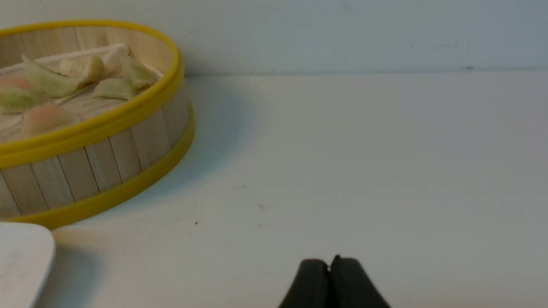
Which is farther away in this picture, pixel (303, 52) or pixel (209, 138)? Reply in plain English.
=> Pixel (303, 52), I'd say.
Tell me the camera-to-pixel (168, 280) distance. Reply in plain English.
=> Roughly 32.3 cm.
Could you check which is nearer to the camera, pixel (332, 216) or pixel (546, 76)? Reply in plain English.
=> Pixel (332, 216) is the nearer one.
